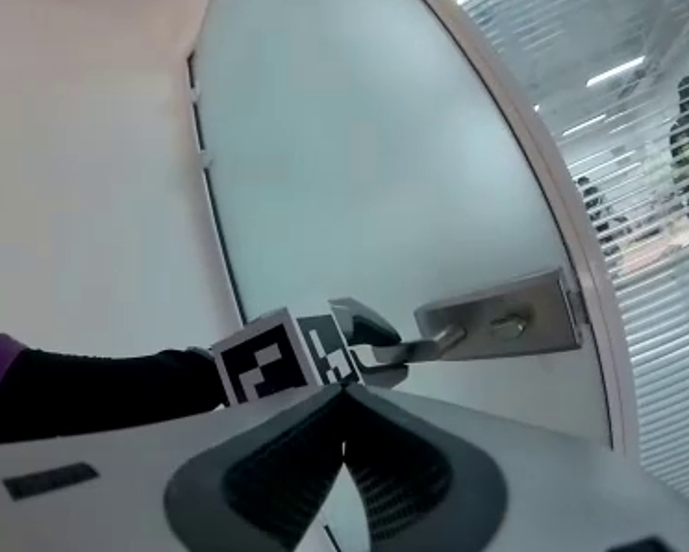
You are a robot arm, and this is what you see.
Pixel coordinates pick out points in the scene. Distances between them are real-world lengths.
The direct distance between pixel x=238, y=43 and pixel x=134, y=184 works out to 63.2 cm.
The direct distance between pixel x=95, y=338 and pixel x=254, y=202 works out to 57.6 cm.
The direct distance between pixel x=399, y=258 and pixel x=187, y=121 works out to 98.5 cm.
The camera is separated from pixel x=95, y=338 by 56.7 cm.
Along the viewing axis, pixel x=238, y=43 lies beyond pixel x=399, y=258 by 20.4 cm.
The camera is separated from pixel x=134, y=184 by 74.1 cm.
